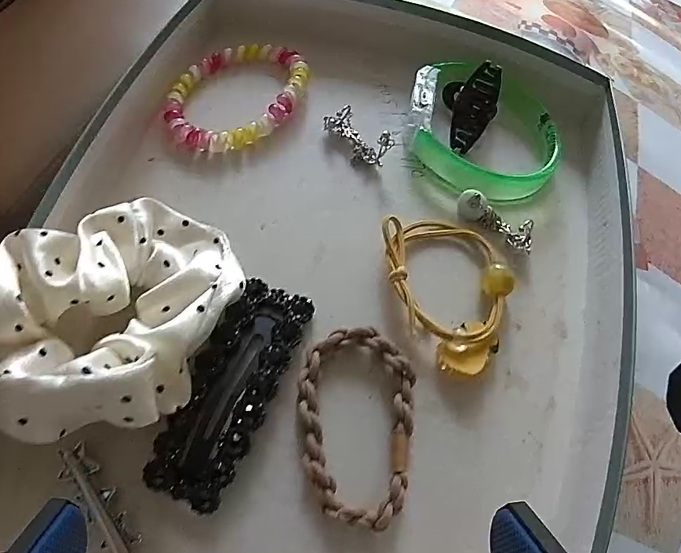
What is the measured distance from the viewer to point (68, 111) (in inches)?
14.51

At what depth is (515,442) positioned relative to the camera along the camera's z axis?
0.515ft

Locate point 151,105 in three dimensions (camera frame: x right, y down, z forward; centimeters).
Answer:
(-8.1, -7.9, 19.5)

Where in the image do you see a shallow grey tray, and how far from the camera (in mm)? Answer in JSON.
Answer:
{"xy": [614, 268], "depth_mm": 169}

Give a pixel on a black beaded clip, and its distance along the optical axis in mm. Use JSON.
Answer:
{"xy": [234, 394], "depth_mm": 147}

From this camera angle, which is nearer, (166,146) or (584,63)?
(166,146)

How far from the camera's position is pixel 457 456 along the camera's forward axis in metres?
0.15

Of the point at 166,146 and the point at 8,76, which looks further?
the point at 8,76

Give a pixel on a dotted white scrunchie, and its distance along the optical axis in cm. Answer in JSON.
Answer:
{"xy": [100, 315], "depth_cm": 13.9}

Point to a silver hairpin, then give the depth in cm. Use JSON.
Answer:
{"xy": [112, 527], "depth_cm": 12.7}

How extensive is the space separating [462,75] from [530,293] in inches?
4.39

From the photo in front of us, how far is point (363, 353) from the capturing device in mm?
164

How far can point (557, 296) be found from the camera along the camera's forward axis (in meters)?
0.18

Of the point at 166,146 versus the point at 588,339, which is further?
the point at 166,146

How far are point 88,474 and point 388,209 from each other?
14.8 cm

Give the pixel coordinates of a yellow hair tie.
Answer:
(446, 292)

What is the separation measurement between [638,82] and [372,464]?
0.30 metres

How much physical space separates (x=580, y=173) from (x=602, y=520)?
0.16 metres

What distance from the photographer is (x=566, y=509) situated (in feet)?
0.48

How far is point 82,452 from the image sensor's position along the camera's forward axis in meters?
0.14

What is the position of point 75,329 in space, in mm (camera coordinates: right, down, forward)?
(-82, 14, 133)

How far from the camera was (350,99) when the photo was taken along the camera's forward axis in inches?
8.51

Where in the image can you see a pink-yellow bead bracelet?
[238,100]
